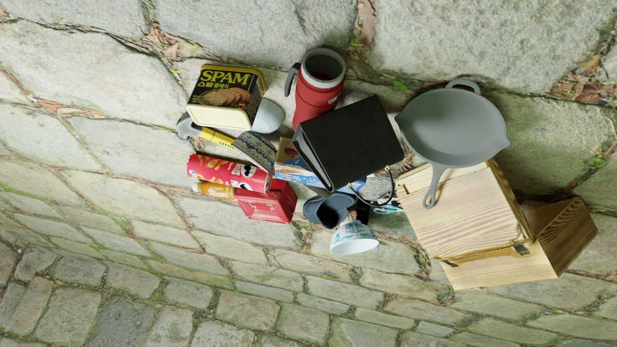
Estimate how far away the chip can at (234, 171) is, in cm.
124.0
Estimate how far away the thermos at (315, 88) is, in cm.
84.8
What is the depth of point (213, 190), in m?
1.341
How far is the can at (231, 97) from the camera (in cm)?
89.7
